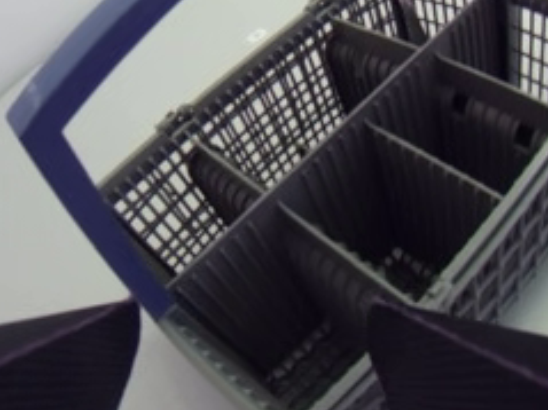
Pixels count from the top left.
[request] Depth to the surface at (251,353), please.
A) 0.102 m B) 0.156 m C) 0.237 m D) 0.360 m
[reply] C) 0.237 m
[request] What is the distance between the camera and the surface at (400,205)?
A) 0.239 m B) 0.124 m C) 0.033 m D) 0.064 m
[reply] A) 0.239 m
[request] Work out how far the surface at (264,62) is from the camera's viewpoint.
A) 0.173 m B) 0.257 m C) 0.384 m
[reply] B) 0.257 m
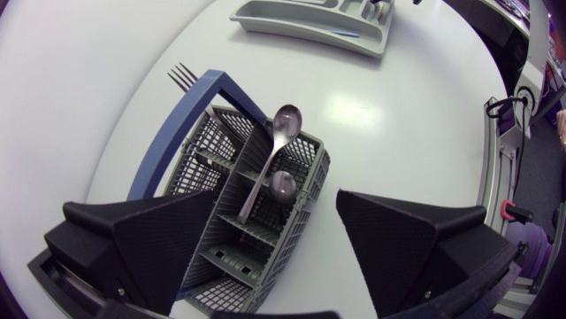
[request] Depth to the surface at (140,63), please.
A) 1.062 m B) 0.492 m C) 0.723 m
[reply] B) 0.492 m
[request] What is the distance between the camera and the surface at (270,141)?
A) 0.395 m B) 0.242 m
[reply] B) 0.242 m
[request] Work out how far the surface at (322,245) is from the camera's viewpoint.
A) 0.119 m B) 0.256 m C) 0.553 m D) 1.194 m
[reply] B) 0.256 m
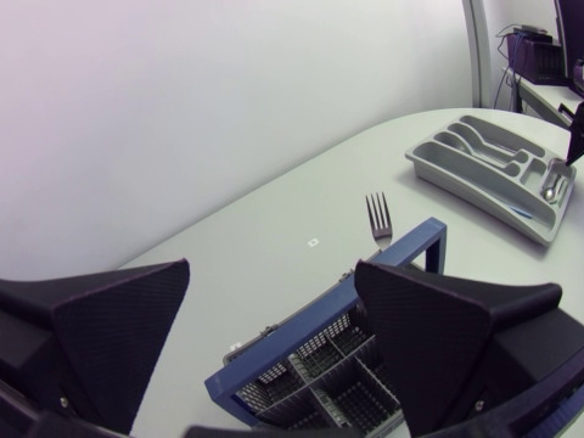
[request] Depth to the surface at (177,416), please.
A) 0.496 m B) 0.808 m C) 0.187 m D) 0.305 m
[reply] D) 0.305 m
[request] What is the distance between the camera and the surface at (361,329)?
A) 0.331 m B) 0.581 m C) 0.188 m D) 0.107 m
[reply] A) 0.331 m
[request] Work out how far the surface at (376,11) is from the camera's viewpoint.
A) 0.442 m B) 0.636 m
[reply] B) 0.636 m
